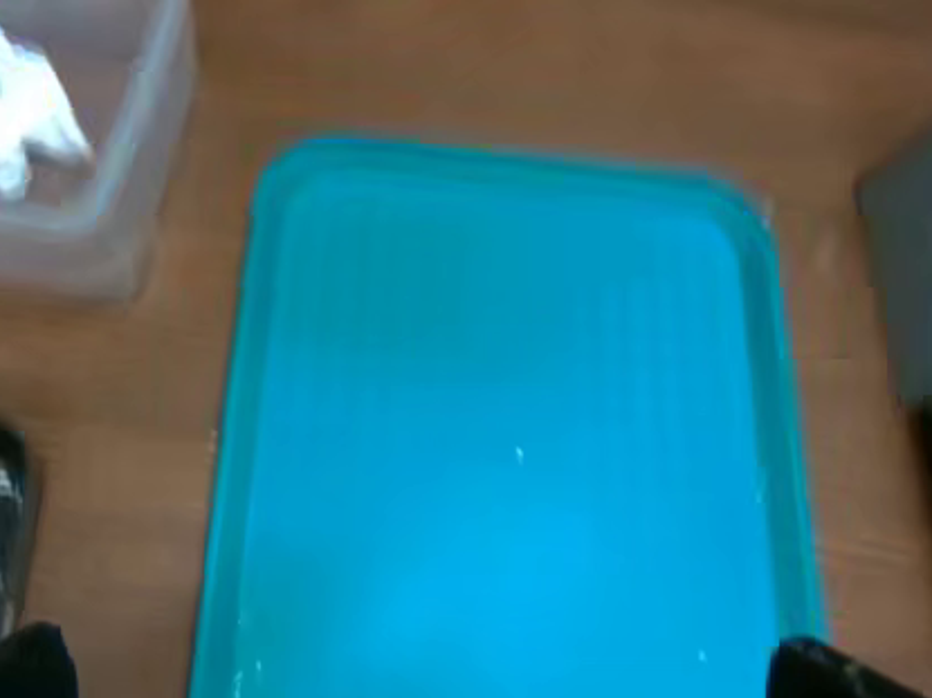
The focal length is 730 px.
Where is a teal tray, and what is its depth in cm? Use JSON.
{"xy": [513, 582], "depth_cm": 36.0}
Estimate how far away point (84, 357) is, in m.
0.373
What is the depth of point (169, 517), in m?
0.354
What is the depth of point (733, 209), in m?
0.438
